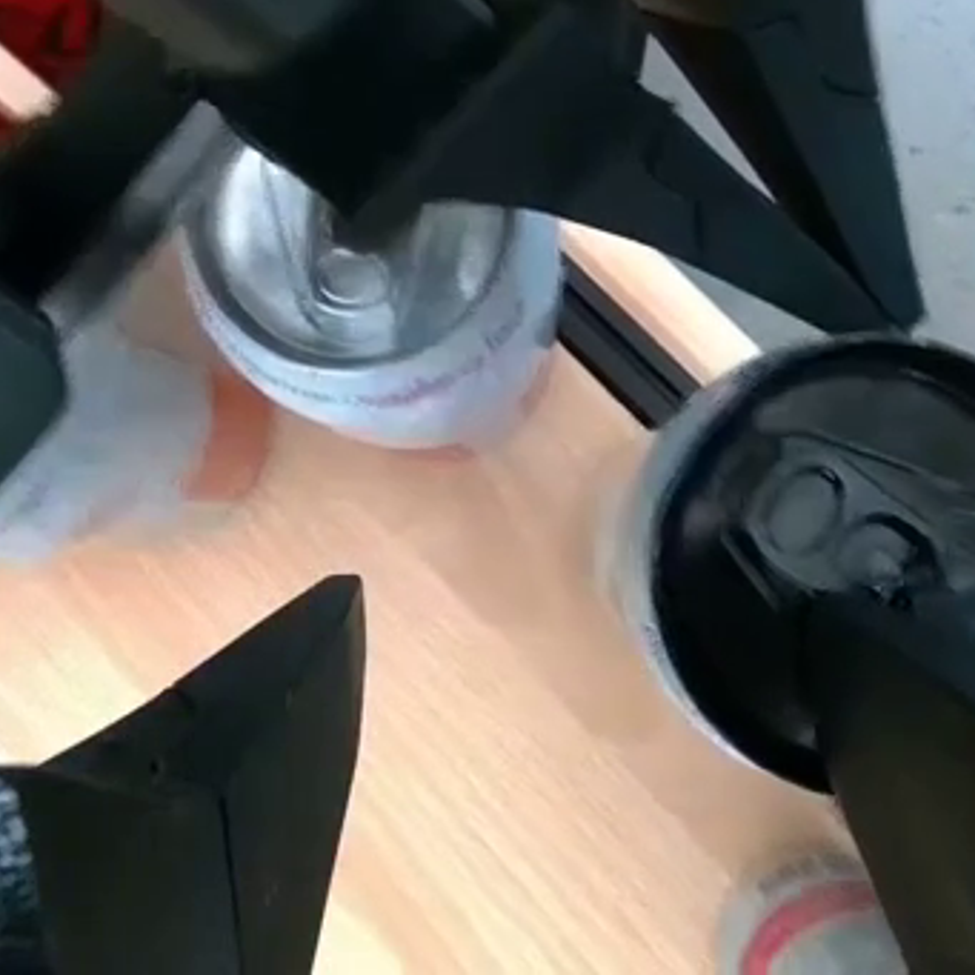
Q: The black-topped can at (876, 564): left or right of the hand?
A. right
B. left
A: A. right
